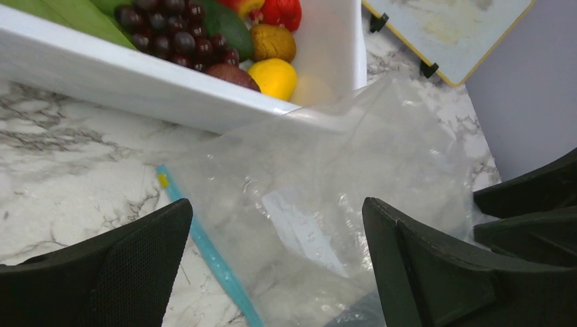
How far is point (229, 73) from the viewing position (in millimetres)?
274

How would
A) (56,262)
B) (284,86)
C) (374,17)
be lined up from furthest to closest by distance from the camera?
(374,17)
(284,86)
(56,262)

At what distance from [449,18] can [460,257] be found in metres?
0.617

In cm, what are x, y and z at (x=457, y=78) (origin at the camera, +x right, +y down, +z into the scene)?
(34.3, -18.4, 60.2)

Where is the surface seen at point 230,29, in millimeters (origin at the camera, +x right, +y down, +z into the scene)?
(-68, -155, 330)

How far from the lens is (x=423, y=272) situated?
0.280ft

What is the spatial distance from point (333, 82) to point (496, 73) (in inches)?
22.45

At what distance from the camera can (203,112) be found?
0.262m

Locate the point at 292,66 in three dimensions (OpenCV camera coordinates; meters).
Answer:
(0.002, -0.137, 0.401)

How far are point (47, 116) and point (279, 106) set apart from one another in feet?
0.740

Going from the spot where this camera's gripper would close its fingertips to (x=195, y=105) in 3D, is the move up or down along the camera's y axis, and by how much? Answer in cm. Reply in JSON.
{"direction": "up", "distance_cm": 6.9}

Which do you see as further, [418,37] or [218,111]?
[418,37]

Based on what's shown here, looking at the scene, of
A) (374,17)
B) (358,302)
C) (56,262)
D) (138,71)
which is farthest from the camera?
(374,17)

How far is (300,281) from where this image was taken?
37.1 centimetres

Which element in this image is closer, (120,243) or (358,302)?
(120,243)

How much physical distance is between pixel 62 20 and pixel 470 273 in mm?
318

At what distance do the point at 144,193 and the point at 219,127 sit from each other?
4.05 inches

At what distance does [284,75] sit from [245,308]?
0.272 meters

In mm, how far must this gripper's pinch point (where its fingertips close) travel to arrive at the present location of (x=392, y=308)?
69

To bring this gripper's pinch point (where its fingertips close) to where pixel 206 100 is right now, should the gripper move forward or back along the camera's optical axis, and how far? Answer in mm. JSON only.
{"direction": "forward", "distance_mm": 68}

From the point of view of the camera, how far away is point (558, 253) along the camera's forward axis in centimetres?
20.2

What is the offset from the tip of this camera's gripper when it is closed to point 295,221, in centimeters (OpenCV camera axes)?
(1.1, 3.2, 12.6)

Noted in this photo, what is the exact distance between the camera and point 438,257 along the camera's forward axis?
0.250 ft

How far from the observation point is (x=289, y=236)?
0.272 meters

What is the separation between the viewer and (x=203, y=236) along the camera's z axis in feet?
1.060

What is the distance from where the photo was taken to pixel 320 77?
33.8cm
